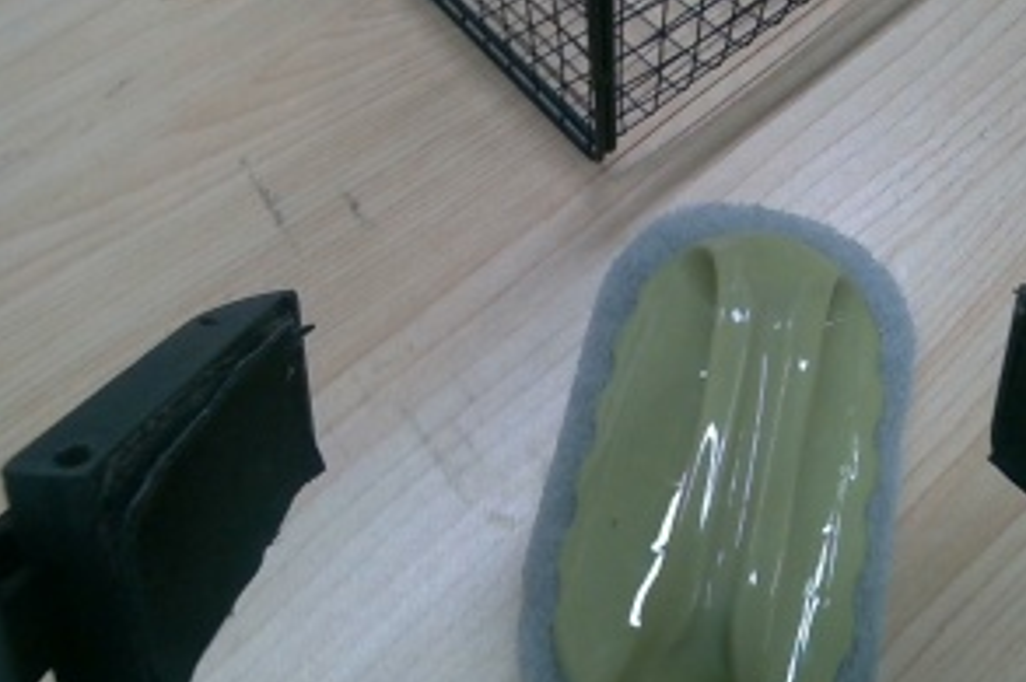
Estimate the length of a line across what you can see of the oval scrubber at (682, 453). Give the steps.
Actual span ≈ 8.4 cm
Edges: (562, 439), (896, 478)
Span in the image = √((896 − 562)² + (478 − 439)²) = 336 px
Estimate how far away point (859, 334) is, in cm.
17.1
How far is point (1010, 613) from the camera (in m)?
0.175
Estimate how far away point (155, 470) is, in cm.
6.4
